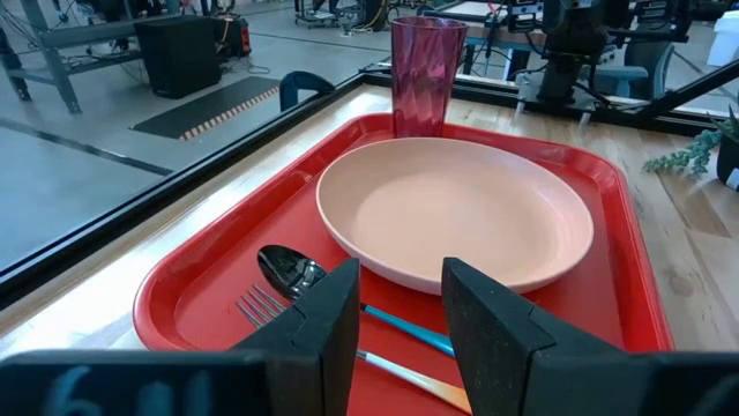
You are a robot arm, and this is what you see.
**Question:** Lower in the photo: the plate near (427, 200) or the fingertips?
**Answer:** The fingertips are lower in the photo.

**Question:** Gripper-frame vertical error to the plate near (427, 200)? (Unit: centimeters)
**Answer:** In gripper coordinates, the vertical correction needed to align with the plate near (427, 200) is 6.9 cm down.

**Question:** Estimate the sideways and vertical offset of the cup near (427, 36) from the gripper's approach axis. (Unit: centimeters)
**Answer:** The in-plane displacement from the gripper axis to the cup near (427, 36) amounts to 4.9 cm right and 9.5 cm up.

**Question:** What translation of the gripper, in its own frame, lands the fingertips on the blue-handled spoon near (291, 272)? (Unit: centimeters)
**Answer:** It's 7.0 cm left, 8.2 cm down and 14.9 cm forward.

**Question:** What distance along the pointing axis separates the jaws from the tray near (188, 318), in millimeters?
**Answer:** Approx. 127 mm.

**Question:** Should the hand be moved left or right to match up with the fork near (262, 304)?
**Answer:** Left, as far as I can tell.

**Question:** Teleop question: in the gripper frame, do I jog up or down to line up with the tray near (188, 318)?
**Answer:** For pointing at the tray near (188, 318), the required vertical shift in the end effector's frame is down.

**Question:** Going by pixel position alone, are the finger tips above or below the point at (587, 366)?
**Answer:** The finger tips appear above the point at (587, 366) in the photo.

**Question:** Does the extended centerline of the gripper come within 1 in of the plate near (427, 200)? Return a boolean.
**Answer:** false

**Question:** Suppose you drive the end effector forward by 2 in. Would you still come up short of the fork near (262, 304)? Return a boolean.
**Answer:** true

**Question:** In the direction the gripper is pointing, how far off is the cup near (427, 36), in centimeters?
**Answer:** 34.7 cm along the approach axis.

